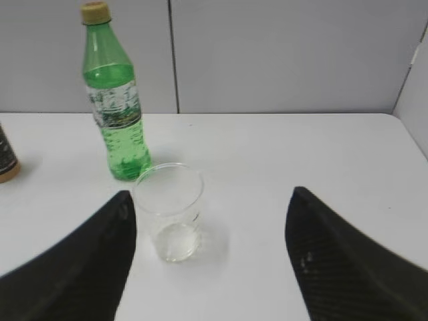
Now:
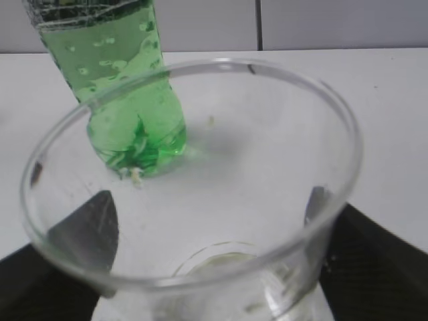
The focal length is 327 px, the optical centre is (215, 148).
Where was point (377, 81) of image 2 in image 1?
[229, 132]
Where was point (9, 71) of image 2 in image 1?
[26, 127]
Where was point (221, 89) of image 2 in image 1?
[161, 137]
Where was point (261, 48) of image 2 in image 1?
[179, 112]
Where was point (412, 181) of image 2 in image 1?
[235, 172]
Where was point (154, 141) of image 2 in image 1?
[138, 164]
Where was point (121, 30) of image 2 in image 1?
[131, 127]
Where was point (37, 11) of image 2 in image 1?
[104, 124]
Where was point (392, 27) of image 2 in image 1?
[237, 105]
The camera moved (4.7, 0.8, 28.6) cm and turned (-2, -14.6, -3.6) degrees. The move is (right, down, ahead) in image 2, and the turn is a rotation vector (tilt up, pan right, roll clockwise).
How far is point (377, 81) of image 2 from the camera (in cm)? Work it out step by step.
Match in image 1: (229, 132)
Lens distortion: small
Corrected for the turn = (229, 132) rotated by (2, 14.6, 3.6) degrees = (317, 123)
Disparity in x = 317 - 377 = -60 px
Pixels from centre = 317 - 215 = 102 px
Depth = (focal length * move right - pixels from centre * move ahead) / disparity = (327 * 4.7 - 102 * 28.6) / (-60) = (1536.9 - 2917.2) / (-60) = -1380.3 / (-60) = 23.0 cm
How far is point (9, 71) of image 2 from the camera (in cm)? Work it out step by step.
Match in image 1: (26, 127)
Lens distortion: small
Corrected for the turn = (26, 127) rotated by (2, 14.6, 3.6) degrees = (126, 110)
Disparity in x = 126 - 9 = 117 px
Pixels from centre = 126 - 215 = -89 px
Depth = (focal length * move right - pixels from centre * move ahead) / disparity = (327 * 4.7 - (-89) * 28.6) / 117 = (1536.9 - (-2545.4)) / 117 = 4082.3 / 117 = 34.9 cm
